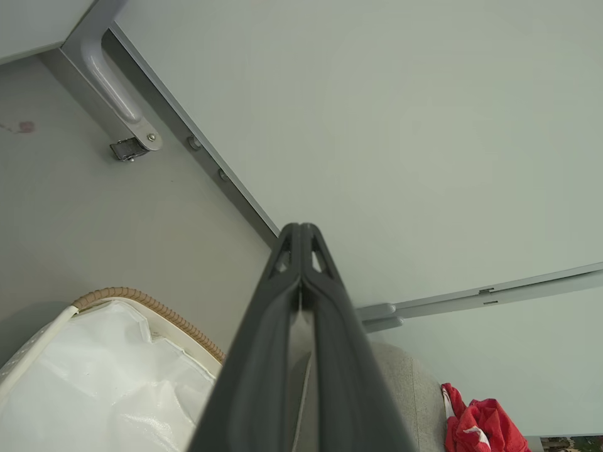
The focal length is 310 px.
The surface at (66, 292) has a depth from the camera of 0.42 metres.
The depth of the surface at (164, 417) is 0.43 metres.
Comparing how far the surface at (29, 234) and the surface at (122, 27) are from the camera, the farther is the surface at (122, 27).
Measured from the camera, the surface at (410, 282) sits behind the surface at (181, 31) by 0.32 metres.
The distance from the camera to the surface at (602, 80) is 0.45 metres.
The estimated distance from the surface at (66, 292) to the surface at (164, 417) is 0.23 metres.
